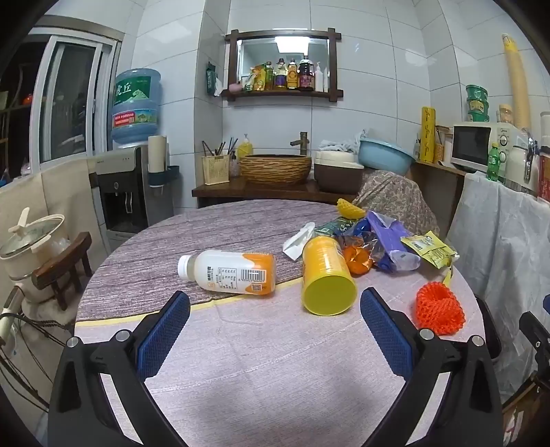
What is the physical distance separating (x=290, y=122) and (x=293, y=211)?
909mm

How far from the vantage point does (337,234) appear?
0.383 m

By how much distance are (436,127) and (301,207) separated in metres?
1.139

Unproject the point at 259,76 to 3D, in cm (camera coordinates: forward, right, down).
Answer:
(108.1, -9.5, -98.8)

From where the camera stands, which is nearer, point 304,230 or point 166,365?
point 166,365

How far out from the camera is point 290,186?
3.352ft

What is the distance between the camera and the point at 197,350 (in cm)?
20.0

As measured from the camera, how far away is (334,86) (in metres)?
1.095

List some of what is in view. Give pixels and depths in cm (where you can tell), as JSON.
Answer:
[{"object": "wooden chair", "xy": [65, 264]}, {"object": "round table", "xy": [240, 360], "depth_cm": 19.1}, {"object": "orange foam net", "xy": [438, 307]}, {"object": "water dispenser", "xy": [127, 185]}, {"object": "toppled yellow can", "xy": [327, 275], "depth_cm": 23.8}]

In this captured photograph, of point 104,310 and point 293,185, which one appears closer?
point 104,310

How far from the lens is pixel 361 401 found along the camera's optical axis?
0.142 m

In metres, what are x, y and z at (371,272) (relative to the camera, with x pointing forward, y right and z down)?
(0.343, 0.171, 0.070)

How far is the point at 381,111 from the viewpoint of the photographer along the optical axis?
1.138 metres

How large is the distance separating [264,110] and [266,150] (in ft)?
0.928

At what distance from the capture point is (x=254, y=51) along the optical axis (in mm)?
1072

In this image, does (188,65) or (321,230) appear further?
(188,65)

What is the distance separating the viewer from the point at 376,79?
3.431ft

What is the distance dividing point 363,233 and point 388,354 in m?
0.339
